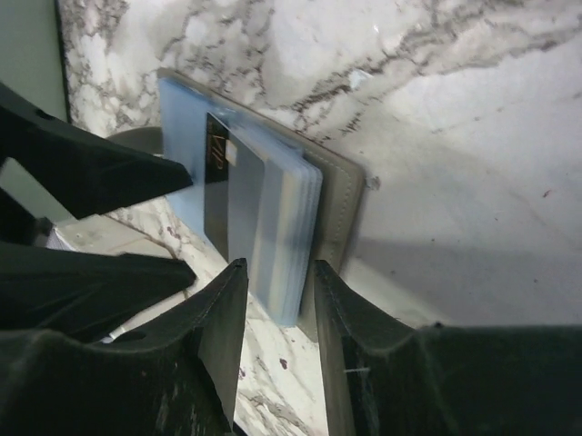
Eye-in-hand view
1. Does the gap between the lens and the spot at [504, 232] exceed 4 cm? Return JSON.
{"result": true}
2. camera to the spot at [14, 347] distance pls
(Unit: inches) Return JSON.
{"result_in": 1.3}
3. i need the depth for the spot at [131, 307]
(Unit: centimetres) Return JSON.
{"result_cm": 15.8}
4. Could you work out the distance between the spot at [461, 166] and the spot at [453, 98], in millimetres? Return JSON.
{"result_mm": 20}
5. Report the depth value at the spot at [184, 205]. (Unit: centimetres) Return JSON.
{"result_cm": 24.4}
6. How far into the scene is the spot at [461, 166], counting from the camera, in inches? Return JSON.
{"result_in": 4.2}
